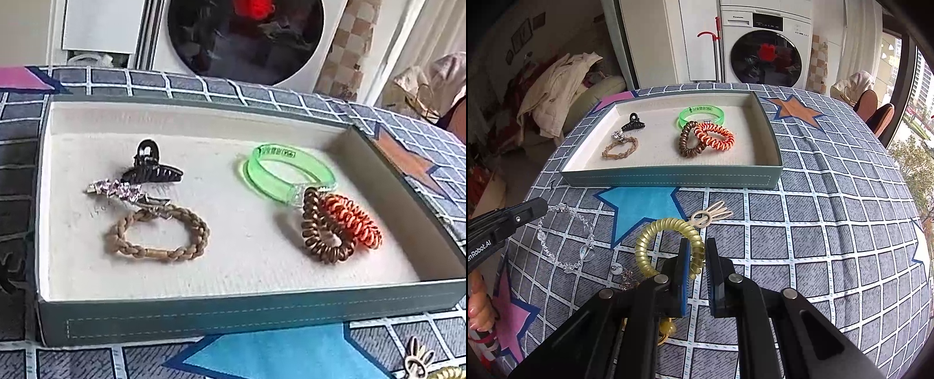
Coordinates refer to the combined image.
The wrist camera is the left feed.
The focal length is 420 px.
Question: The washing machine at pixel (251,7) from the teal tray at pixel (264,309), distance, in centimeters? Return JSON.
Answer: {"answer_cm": 125.1}

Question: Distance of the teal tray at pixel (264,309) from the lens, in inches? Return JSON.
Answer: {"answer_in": 8.2}

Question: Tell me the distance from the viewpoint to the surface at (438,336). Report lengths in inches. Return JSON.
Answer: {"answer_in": 10.4}

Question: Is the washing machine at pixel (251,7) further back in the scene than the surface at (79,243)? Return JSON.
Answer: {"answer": true}

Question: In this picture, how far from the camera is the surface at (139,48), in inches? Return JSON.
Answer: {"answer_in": 43.6}

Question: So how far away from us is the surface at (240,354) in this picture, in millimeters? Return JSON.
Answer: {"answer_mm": 209}

